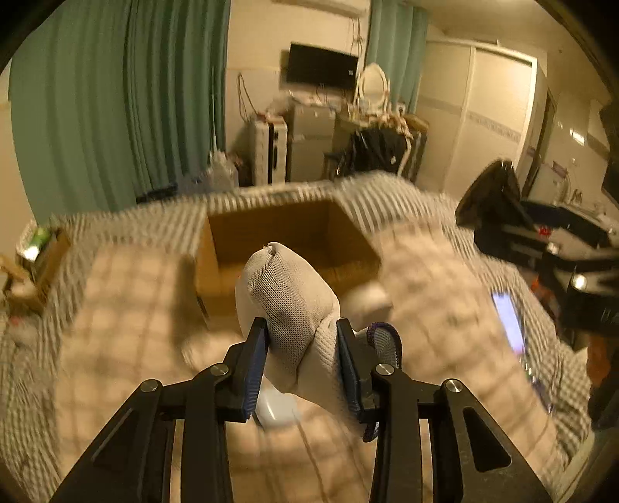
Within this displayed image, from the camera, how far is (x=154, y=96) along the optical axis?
4.610ft

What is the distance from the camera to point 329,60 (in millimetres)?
1646

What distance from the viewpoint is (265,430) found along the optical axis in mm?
194

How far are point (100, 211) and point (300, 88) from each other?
1972 millimetres

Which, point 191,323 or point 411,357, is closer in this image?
point 411,357

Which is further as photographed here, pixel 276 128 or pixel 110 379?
pixel 276 128

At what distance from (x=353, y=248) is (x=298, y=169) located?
1.865 m

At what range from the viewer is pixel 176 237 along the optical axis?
0.395 meters

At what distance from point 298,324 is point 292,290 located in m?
0.016

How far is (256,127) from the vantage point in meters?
1.615

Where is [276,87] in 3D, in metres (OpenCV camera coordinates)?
(-0.221, -1.640, 1.753)

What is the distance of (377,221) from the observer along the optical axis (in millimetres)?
461

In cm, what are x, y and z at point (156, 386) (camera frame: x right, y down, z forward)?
(-4.8, 4.1, 6.1)

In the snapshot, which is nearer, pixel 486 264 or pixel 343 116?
pixel 486 264

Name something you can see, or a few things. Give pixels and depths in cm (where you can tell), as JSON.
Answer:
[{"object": "small white case", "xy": [277, 406], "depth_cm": 22.3}, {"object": "white mesh sock", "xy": [292, 306]}, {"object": "open brown cardboard box", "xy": [282, 240]}, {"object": "blanket", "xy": [128, 310], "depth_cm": 25.0}, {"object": "lit phone", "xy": [508, 327]}]

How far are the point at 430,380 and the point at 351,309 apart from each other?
12.6 centimetres

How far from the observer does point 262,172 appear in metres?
1.896

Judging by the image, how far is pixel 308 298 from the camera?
10.9 cm
